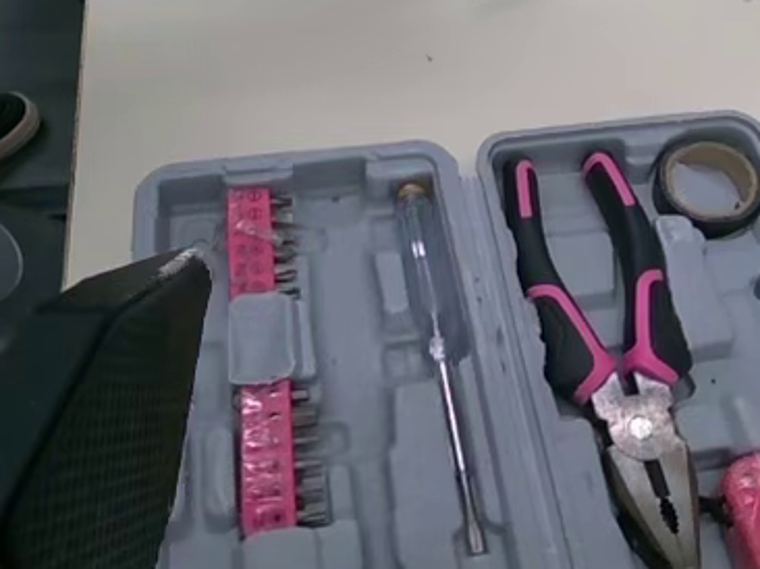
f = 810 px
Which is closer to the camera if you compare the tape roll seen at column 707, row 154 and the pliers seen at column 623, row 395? pliers
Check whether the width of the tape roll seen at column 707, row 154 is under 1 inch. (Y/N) N
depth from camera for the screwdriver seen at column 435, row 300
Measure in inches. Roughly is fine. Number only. 11
